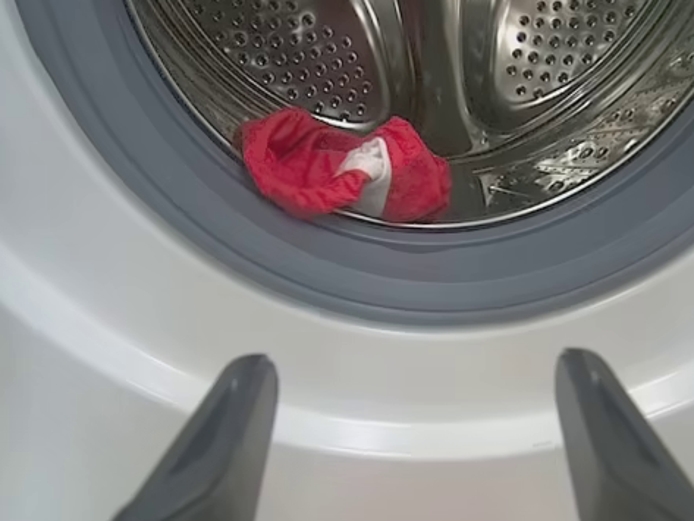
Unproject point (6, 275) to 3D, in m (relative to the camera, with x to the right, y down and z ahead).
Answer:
(-0.157, 0.007, 0.347)

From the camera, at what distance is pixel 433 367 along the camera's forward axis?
385mm

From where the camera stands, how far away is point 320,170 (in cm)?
37.4

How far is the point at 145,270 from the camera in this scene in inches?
14.39

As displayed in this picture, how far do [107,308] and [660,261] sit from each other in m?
0.276

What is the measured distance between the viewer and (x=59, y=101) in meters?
0.312

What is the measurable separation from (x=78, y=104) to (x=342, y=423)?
21.1 cm

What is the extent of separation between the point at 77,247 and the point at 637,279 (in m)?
0.271

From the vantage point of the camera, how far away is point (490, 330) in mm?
369

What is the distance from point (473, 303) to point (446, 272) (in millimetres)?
22

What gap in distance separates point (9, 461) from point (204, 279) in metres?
0.152

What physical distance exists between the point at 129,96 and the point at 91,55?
0.021 metres

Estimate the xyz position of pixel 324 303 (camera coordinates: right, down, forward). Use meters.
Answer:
(-0.011, 0.023, 0.378)

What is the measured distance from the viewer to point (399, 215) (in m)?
0.380

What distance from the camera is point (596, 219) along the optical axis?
1.206 feet

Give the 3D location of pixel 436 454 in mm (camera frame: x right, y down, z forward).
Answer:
(50, 109, 397)

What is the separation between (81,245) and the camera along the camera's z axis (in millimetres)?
356

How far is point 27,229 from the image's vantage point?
1.130 ft
